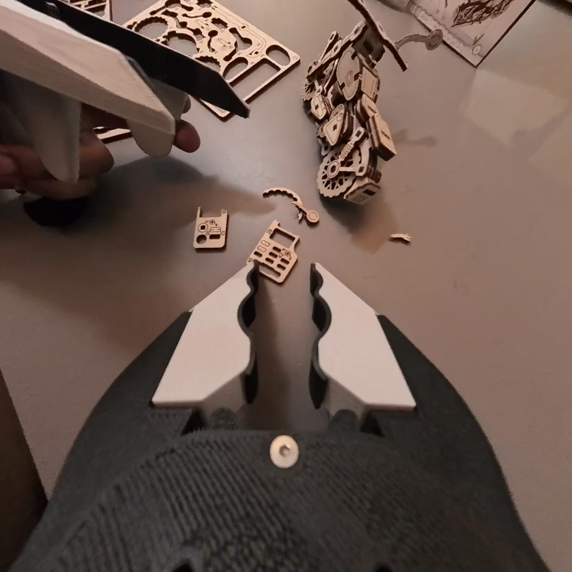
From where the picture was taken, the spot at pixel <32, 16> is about 0.073 m away.
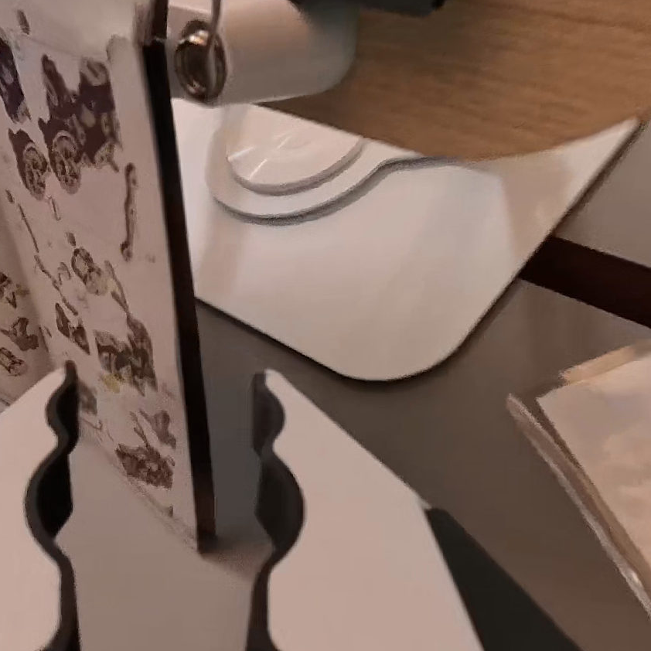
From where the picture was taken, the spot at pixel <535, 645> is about 0.075 m away.
